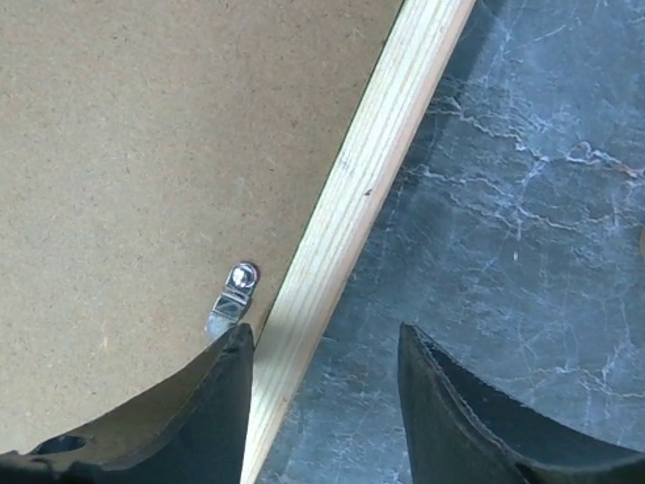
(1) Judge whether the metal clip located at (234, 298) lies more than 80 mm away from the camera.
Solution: yes
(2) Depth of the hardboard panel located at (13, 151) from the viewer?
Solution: From where the picture was taken, the hardboard panel located at (13, 151) is about 156 mm away.
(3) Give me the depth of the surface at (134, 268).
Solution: In this image, the depth of the surface at (134, 268) is roughly 161 mm.
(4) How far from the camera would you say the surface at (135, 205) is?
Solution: Along the camera's viewing axis, the surface at (135, 205) is 158 mm out.
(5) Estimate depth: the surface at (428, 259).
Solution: The surface at (428, 259) has a depth from the camera of 164 mm.
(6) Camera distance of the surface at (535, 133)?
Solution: The z-distance from the camera to the surface at (535, 133) is 156 mm.
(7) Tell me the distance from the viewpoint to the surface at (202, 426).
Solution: The surface at (202, 426) sits 88 mm from the camera.
